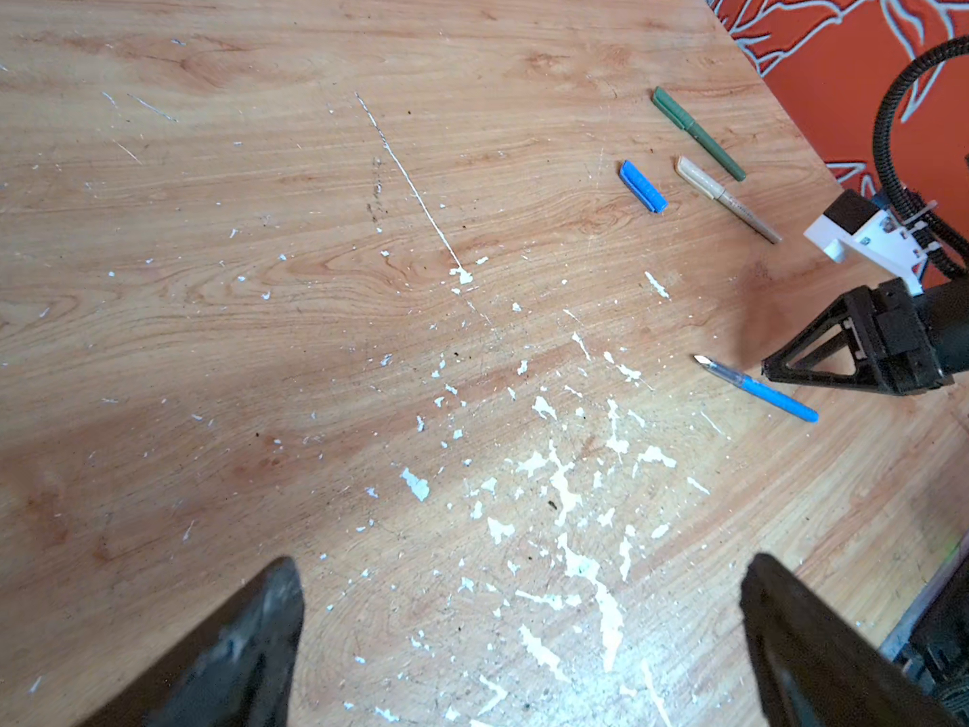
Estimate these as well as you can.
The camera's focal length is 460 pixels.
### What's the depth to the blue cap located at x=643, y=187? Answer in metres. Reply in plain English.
0.438 m, roughly.

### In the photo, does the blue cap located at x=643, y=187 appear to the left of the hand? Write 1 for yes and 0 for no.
0

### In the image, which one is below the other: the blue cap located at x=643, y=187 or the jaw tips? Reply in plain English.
The jaw tips appear below the blue cap located at x=643, y=187 in the image.

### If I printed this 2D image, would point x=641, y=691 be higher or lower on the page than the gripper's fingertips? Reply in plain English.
Point x=641, y=691 is lower in the 2D image.

